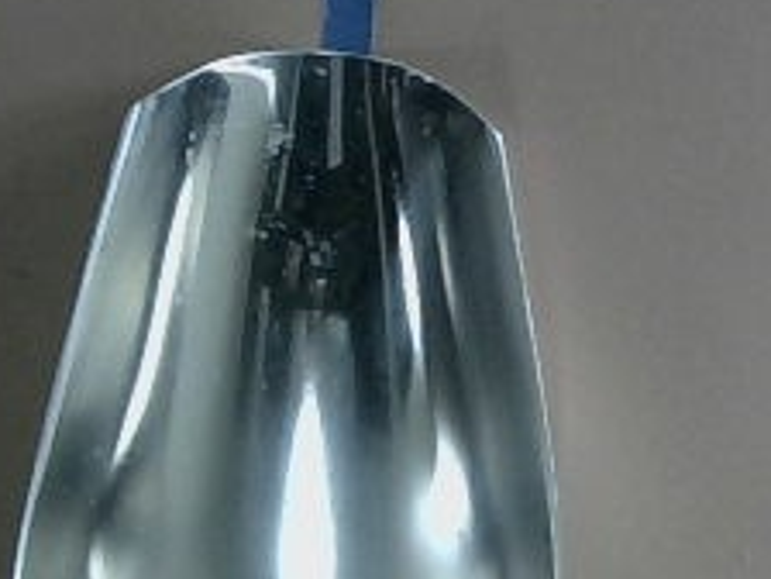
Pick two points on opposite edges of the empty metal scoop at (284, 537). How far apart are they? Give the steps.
True span ≈ 9.7 cm
Edge pixels: (22, 537), (552, 537)
Span in the image = 552 − 22 = 530 px
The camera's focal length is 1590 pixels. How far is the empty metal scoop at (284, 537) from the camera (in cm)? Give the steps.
Depth = focal length × true span ÷ span in the image = 1590 × 9.7 ÷ 530 = 29.1 cm
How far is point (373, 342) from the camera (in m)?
0.30
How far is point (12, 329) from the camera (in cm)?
32.3
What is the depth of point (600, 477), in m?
0.33
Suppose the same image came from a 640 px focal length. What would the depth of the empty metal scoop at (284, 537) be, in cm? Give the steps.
Depth = focal length × true span ÷ span in the image = 640 × 9.7 ÷ 530 = 11.7 cm
